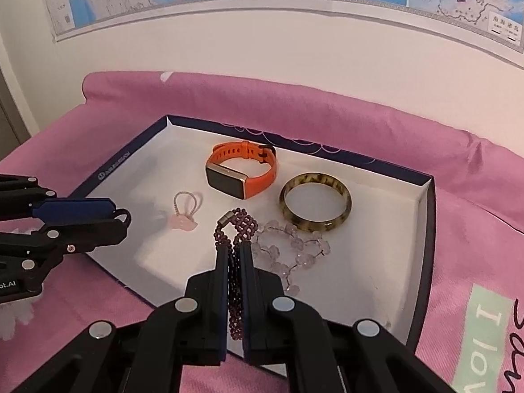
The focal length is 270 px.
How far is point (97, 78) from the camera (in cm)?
50.0
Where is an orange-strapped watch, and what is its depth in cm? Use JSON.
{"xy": [223, 179], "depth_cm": 23.9}
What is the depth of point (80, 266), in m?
0.210
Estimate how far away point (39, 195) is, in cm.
15.4
